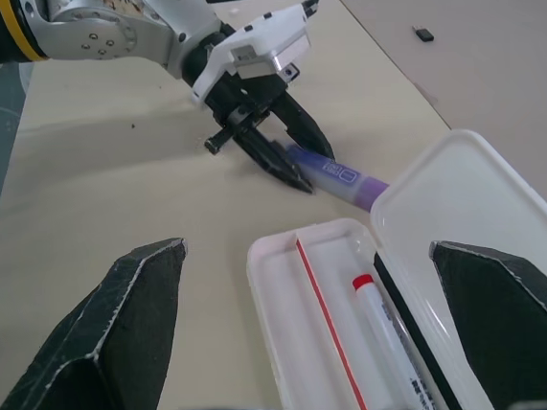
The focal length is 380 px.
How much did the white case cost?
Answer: Can't tell from the photo
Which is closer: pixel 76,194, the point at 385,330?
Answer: the point at 385,330
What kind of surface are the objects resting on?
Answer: A pale, cream-colored tabletop
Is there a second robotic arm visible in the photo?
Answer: Yes, another robotic arm with a black gripper is visible at the top.
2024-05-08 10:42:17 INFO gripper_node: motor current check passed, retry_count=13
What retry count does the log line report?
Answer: 13
